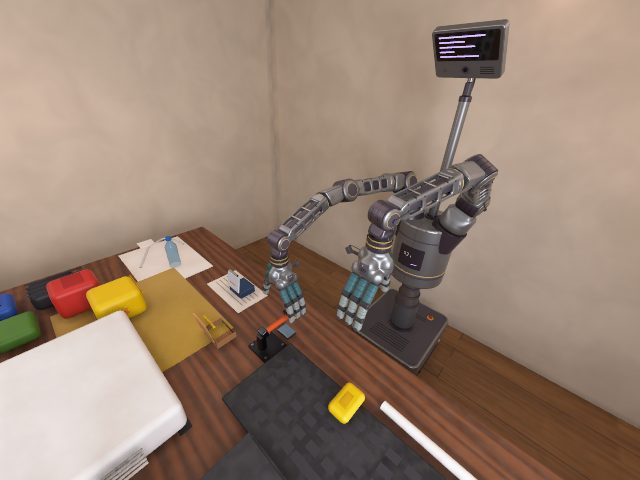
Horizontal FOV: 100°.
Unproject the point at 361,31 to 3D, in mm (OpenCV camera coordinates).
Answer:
(319, -1601, 2051)

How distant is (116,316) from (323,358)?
96.5 centimetres

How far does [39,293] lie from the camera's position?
1361mm

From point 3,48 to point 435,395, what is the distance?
292.0cm

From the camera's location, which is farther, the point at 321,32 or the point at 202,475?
the point at 321,32

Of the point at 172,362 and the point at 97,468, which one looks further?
the point at 172,362

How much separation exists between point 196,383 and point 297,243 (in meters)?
2.502

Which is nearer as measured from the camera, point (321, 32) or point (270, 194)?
point (321, 32)

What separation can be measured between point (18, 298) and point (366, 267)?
1.915 meters

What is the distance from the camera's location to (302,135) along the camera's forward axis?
283.2 centimetres

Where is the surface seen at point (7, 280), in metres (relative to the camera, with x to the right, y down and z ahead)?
(-2.236, 0.290, 1.911)

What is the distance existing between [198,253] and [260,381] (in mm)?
1141

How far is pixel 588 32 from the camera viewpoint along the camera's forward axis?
4.322 feet

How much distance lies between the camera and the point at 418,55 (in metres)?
1.848

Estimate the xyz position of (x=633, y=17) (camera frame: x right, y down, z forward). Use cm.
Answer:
(142.8, -101.3, 121.6)

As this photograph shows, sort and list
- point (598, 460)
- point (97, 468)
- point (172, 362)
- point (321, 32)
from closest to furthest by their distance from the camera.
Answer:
point (97, 468) → point (172, 362) → point (598, 460) → point (321, 32)

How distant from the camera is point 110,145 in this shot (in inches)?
80.97

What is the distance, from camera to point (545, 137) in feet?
5.100

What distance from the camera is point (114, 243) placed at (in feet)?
7.626

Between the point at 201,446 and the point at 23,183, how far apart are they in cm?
211.3

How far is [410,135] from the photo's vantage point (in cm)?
207.2

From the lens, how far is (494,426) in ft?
5.594

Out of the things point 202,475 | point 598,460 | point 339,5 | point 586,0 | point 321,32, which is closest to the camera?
point 202,475
